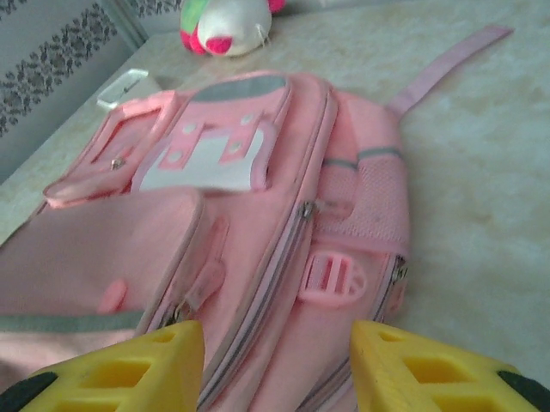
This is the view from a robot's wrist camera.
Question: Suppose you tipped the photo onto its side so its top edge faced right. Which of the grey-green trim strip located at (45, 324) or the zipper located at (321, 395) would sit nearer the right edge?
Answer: The grey-green trim strip

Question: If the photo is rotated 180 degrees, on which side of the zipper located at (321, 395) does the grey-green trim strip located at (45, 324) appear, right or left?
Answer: Right

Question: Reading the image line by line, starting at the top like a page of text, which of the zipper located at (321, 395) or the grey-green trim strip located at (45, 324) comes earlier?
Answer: The grey-green trim strip

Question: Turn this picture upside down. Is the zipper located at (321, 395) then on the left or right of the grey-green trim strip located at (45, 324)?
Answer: Left

